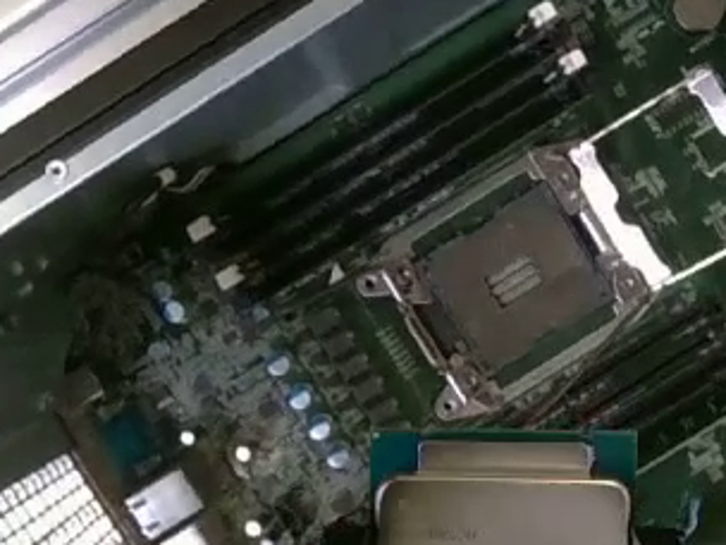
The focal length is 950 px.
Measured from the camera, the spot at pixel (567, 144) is 35.0 cm away.
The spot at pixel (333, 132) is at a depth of 35.9 cm.
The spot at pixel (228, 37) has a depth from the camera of 21.2 cm.
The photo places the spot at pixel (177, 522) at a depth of 33.9 cm.
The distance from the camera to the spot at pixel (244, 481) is 36.5 cm.
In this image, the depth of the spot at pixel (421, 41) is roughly 35.0 cm.
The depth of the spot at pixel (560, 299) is 35.3 cm.
